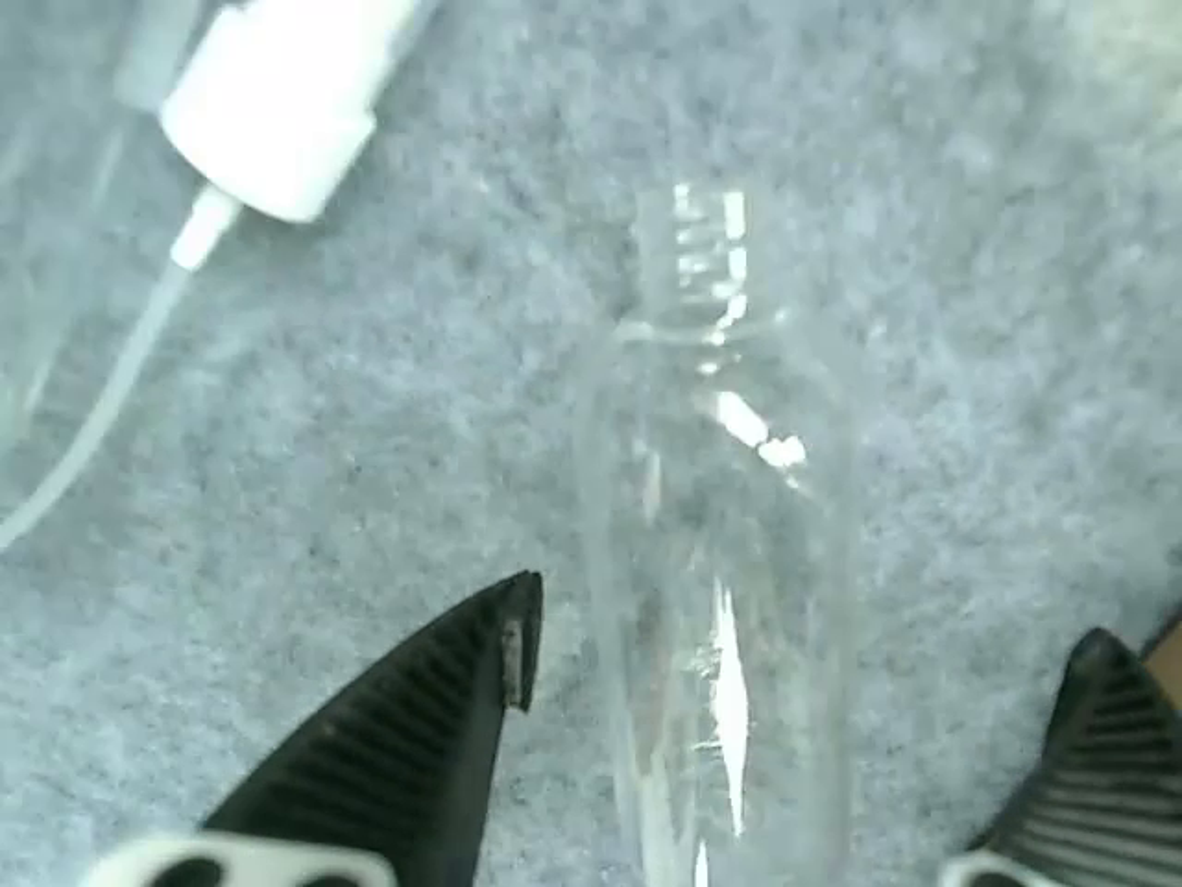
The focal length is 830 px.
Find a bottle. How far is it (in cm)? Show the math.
Pixel: (715, 414)
Edges: (584, 535), (850, 535)
Apparent span = 850 - 584 = 266 px
True span ~ 4.9 cm
Depth = focal length * true span / apparent span = 830 * 4.9 / 266 = 15.3 cm
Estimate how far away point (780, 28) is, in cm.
11.8
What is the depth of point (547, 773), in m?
0.182
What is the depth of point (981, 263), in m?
0.131
